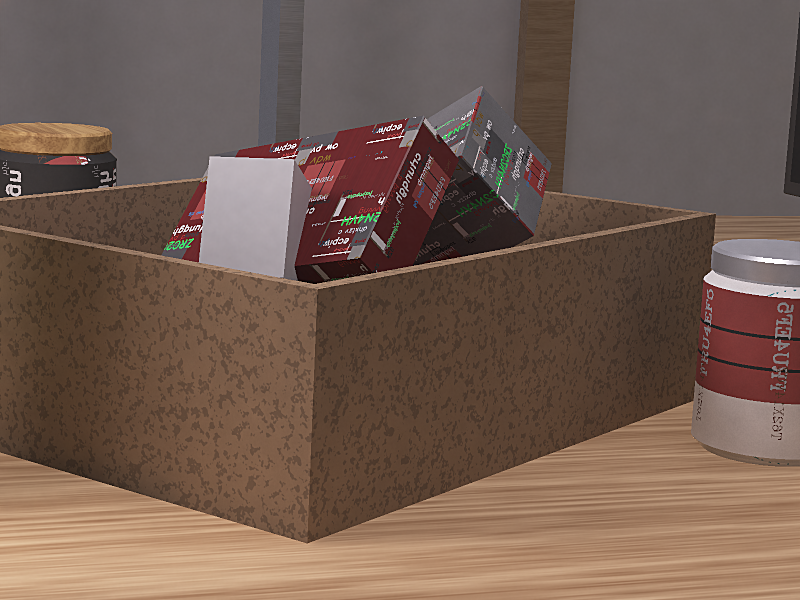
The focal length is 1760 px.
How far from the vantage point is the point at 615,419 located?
3.432 feet

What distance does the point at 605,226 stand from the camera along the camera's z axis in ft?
3.780

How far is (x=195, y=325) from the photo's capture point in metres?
0.843

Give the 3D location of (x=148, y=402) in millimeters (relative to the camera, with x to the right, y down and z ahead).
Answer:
(-124, 50, 868)

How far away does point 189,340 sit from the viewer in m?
0.846

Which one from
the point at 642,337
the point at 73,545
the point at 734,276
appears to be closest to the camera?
the point at 73,545

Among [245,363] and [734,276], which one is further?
[734,276]

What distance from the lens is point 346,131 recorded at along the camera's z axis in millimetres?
1008

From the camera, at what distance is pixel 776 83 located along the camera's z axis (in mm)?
3941

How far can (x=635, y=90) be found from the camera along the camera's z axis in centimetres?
388.6

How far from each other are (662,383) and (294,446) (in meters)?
0.346

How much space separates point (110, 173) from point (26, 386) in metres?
0.327

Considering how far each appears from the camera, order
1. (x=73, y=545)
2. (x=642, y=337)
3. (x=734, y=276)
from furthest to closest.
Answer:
(x=642, y=337) → (x=734, y=276) → (x=73, y=545)

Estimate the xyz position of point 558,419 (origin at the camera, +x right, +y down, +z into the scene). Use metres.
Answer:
(0.089, 0.067, 0.991)

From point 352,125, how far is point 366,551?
118.87 inches

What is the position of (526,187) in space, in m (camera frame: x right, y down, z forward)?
(0.075, -0.067, 1.050)

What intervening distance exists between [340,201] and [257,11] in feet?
9.215

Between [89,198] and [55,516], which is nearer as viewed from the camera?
[55,516]

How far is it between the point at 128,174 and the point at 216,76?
27.8cm

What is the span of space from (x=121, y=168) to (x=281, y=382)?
2.969m

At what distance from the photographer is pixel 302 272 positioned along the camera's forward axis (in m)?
0.953

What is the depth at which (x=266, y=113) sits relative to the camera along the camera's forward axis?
294.2cm
